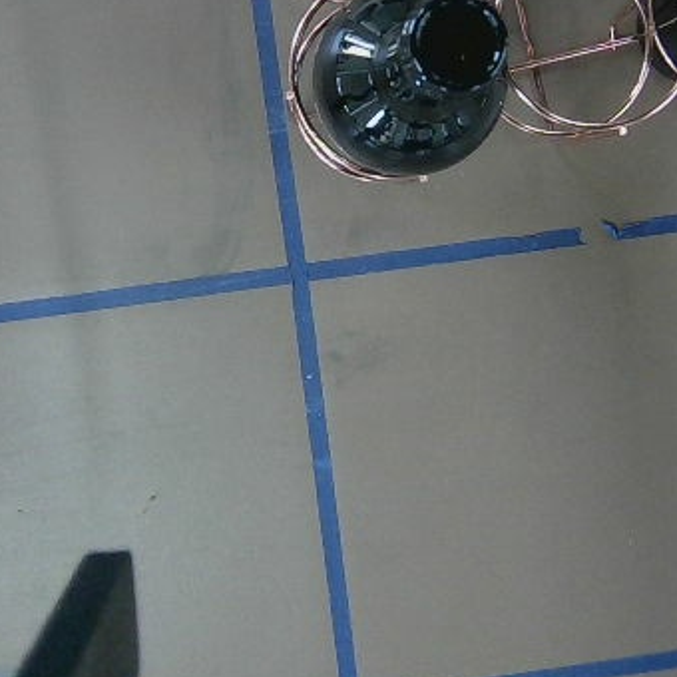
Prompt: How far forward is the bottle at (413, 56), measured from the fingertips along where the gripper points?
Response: 9 centimetres

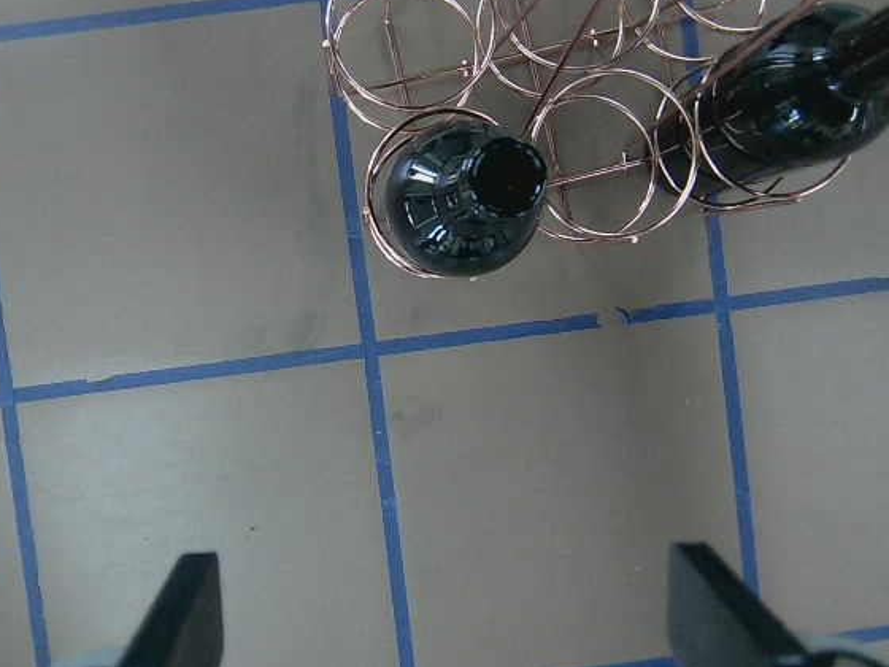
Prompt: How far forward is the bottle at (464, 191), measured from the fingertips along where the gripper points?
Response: 9 centimetres

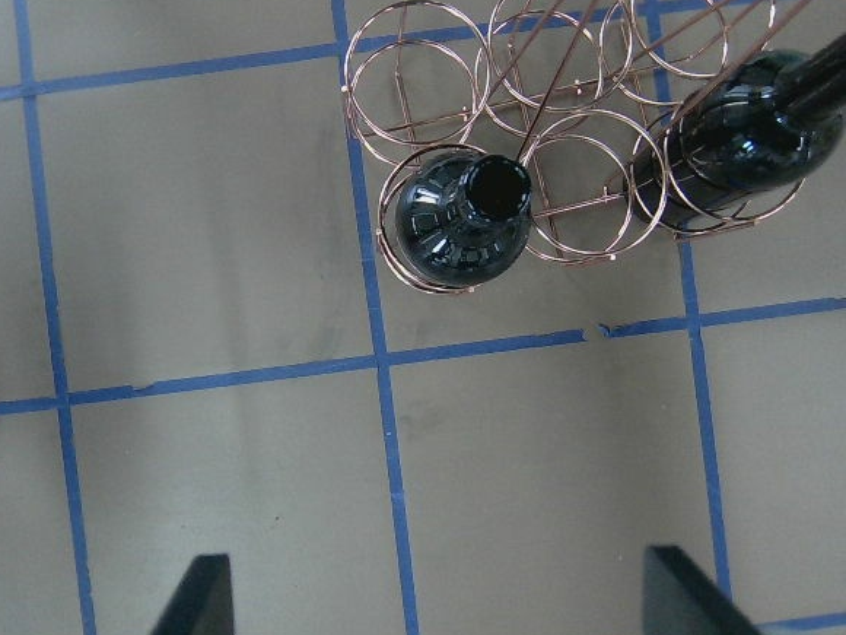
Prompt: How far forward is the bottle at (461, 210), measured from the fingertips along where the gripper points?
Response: 12 centimetres

